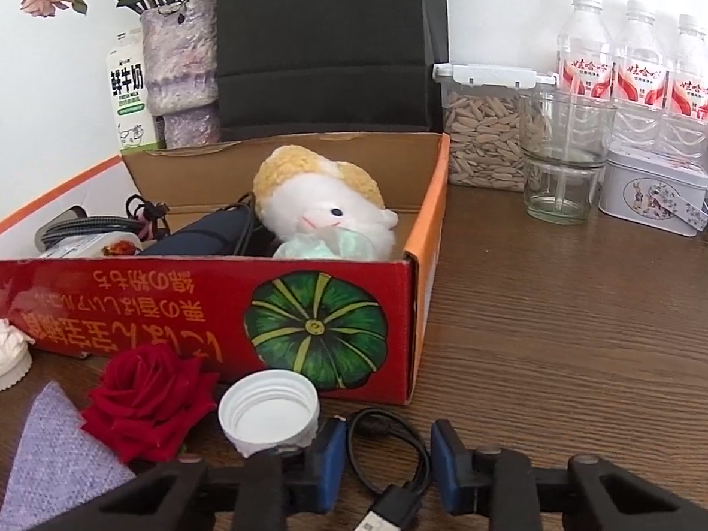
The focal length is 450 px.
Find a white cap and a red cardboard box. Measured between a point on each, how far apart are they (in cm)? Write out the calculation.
White cap: pixel (266, 413), depth ≈ 16.9 cm
Red cardboard box: pixel (195, 323), depth ≈ 18.1 cm
Offset in the image plane ≈ 5.0 cm
Depth offset = 18.1 − 16.9 = 1.2 cm
Straight-line distance = √(offset in the image plane² + depth offset²) = √(5.0² + 1.2²) = 5.1 cm
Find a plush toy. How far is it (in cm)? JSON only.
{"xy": [321, 204], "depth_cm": 23.8}
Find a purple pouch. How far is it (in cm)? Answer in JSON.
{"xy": [51, 467], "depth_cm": 13.1}
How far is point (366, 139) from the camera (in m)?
0.340
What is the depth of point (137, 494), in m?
0.072
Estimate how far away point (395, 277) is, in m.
0.153
